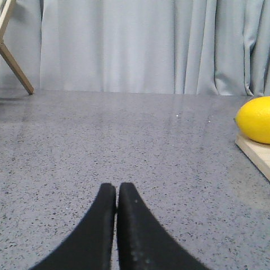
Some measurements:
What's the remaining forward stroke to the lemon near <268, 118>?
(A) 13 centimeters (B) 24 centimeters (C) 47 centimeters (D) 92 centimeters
(B) 24 centimeters

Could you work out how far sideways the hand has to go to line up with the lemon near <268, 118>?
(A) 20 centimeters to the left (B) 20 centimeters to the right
(B) 20 centimeters to the right

